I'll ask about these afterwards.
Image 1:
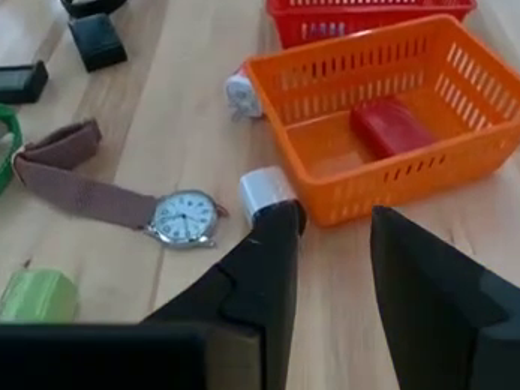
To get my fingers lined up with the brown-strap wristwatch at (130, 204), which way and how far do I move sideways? left: 0.107 m
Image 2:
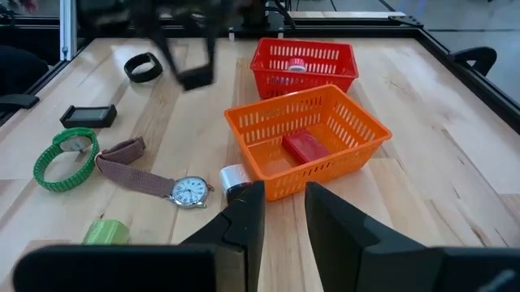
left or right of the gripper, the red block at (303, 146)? right
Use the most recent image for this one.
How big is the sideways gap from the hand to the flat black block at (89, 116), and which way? left: 0.250 m
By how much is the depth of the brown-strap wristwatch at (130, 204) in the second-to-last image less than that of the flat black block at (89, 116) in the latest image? 0.069 m
